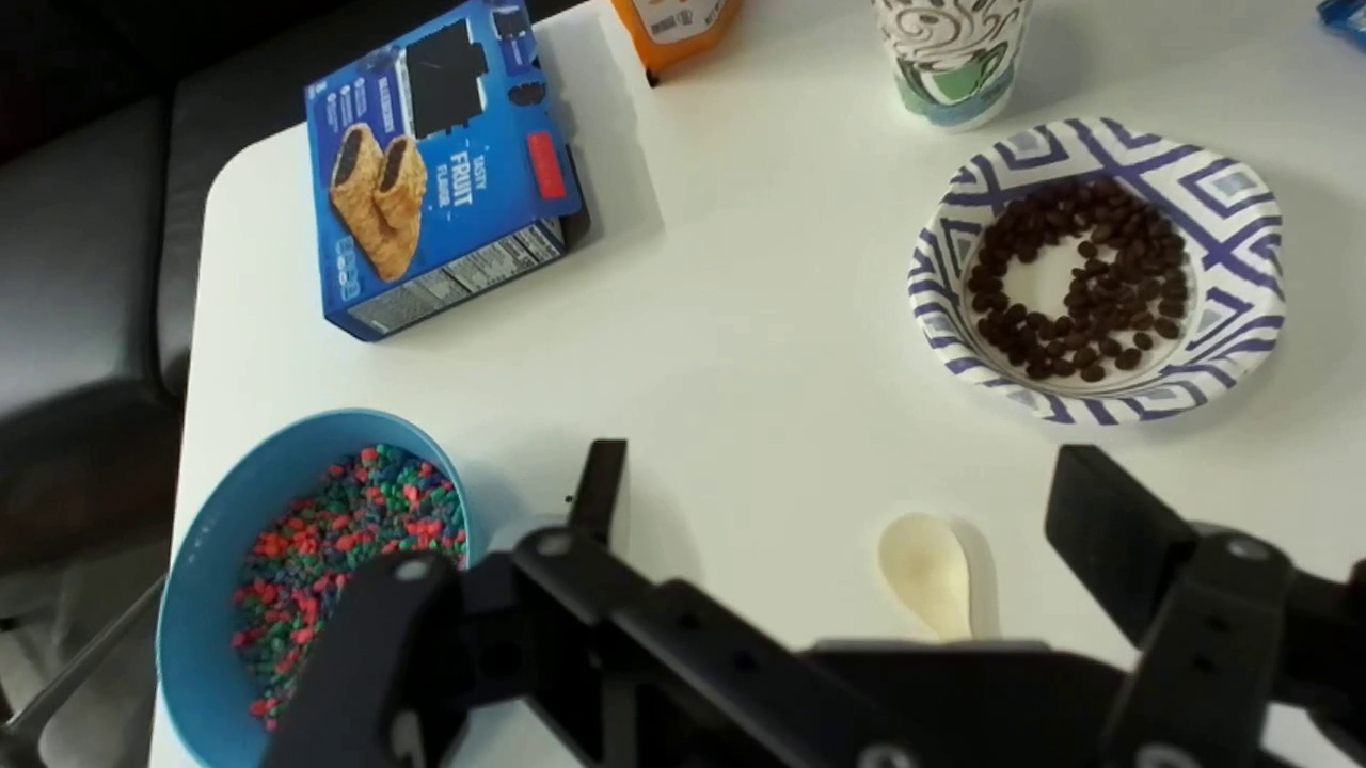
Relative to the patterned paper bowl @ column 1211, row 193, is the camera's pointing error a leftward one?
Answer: yes
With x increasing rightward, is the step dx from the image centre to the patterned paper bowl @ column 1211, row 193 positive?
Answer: yes
